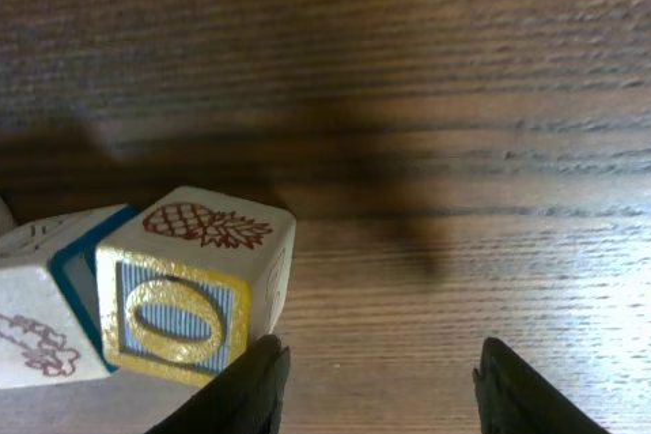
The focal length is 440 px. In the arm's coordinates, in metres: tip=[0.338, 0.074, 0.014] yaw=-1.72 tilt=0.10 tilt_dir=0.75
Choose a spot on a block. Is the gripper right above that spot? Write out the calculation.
Block: pixel (195, 260)
Going straight down, the gripper lands at: (386, 299)
Offset right in the picture ≈ -0.035 m
Offset up in the picture ≈ 0.024 m
Picture right, in the arm's axes = (cos(yaw), sin(yaw)) = (cos(-1.72), sin(-1.72)) = (-0.149, -0.989)
Picture up, in the arm's axes = (-sin(yaw), cos(yaw)) = (0.989, -0.149)
Move = offset right × picture right + offset up × picture up = -0.035 × (-0.149, -0.989) + 0.024 × (0.989, -0.149) = (0.029, 0.031) m
Target = tip + move = (0.338, 0.074) + (0.029, 0.031) = (0.367, 0.105) m
Distance to move = √(0.029² + 0.031²) = 0.042 m
Lined up (within 0.02 m)? 0.042 ≥ 0.02, so no
